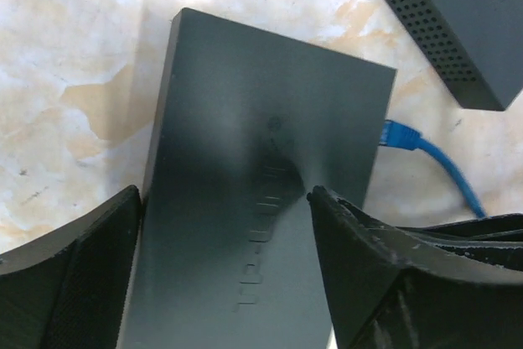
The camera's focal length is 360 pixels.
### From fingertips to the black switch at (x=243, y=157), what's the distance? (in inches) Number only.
0.7

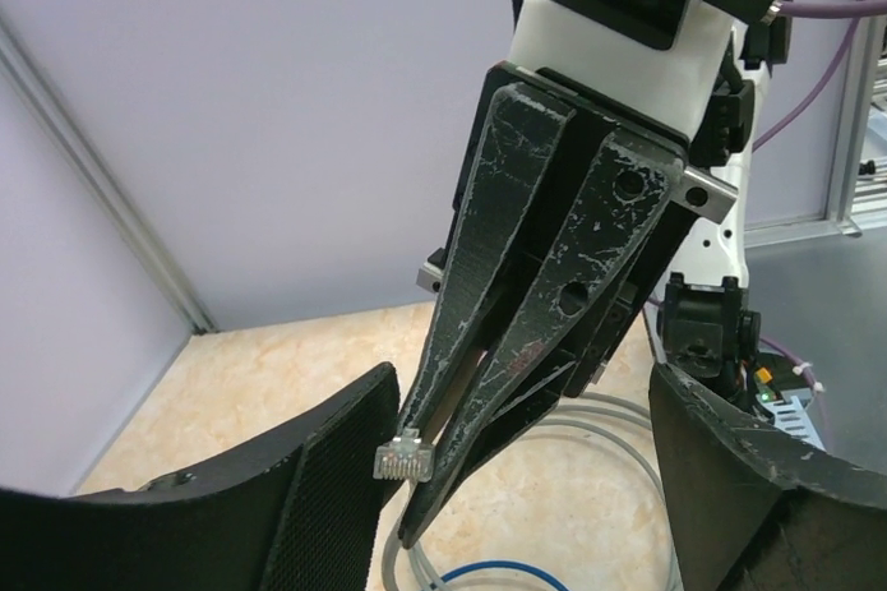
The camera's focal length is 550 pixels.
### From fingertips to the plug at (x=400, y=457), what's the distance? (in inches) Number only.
1.5

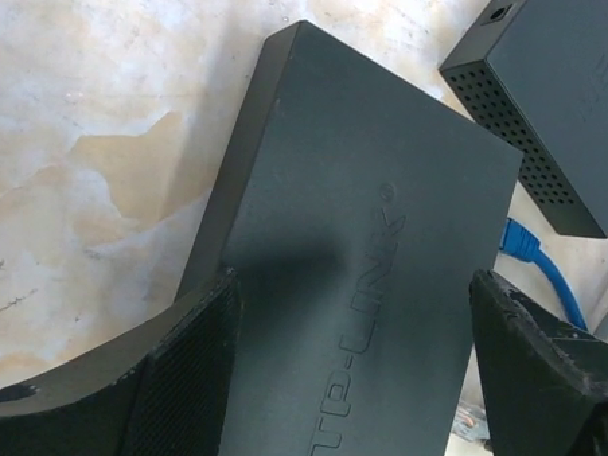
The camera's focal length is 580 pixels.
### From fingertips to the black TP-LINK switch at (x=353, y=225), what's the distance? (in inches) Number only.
1.2

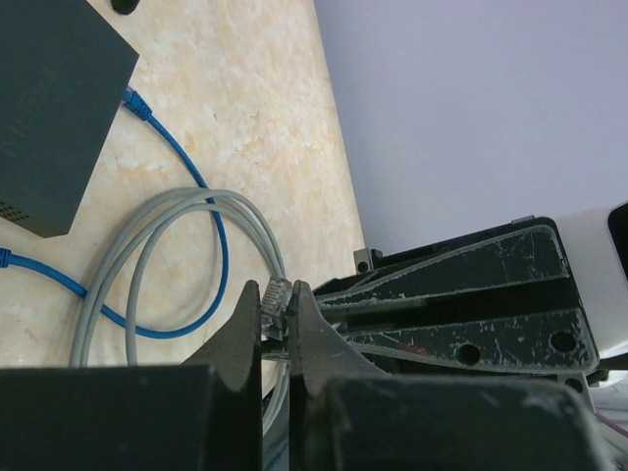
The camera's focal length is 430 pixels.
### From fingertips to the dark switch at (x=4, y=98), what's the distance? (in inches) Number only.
7.9

